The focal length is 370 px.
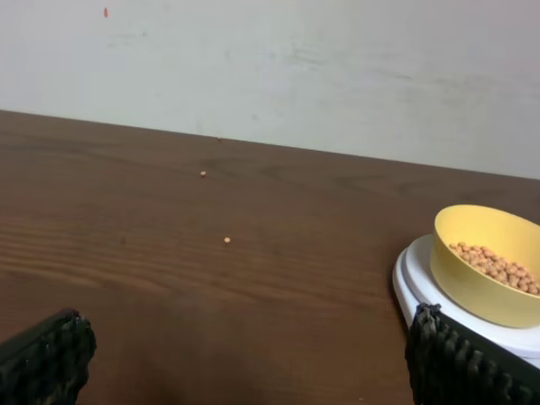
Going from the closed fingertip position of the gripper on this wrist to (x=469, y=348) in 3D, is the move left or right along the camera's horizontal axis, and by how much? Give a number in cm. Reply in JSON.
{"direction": "right", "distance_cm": 4.6}

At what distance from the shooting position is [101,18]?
0.511 m

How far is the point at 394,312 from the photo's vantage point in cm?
33.8

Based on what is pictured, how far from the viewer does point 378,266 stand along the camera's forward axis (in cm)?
39.0

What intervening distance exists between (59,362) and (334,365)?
0.240m

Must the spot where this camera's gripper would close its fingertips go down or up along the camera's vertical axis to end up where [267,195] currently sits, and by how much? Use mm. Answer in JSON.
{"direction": "up", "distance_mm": 43}

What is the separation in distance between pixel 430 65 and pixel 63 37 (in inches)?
21.68

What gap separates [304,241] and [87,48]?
430mm

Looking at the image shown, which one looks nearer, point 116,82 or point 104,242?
point 104,242

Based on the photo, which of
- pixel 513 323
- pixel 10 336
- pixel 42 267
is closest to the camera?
pixel 10 336

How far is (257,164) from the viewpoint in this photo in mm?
548

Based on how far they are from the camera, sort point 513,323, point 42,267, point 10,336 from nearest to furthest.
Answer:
point 10,336 → point 513,323 → point 42,267

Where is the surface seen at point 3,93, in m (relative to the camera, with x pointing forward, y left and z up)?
(0.558, 0.424, 0.173)

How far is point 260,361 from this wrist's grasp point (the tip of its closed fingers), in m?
0.196

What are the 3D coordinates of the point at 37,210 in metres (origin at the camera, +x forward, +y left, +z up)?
(0.373, 0.246, -0.009)

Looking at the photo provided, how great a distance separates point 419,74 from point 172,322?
0.511 m

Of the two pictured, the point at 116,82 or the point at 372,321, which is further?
the point at 116,82

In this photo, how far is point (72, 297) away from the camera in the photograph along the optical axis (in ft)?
0.948

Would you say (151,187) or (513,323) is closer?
(513,323)

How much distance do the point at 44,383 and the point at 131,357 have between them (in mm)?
203

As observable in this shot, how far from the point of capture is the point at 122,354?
25.5 cm

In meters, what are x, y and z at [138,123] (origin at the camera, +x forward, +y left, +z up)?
(0.592, 0.216, 0.131)

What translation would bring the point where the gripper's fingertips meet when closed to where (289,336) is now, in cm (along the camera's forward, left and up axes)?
(20.0, -2.1, -7.4)

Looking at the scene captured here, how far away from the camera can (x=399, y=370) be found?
285 millimetres

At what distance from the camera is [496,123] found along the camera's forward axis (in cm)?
62.1

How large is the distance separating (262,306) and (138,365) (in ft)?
0.361

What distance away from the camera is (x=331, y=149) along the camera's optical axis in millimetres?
631
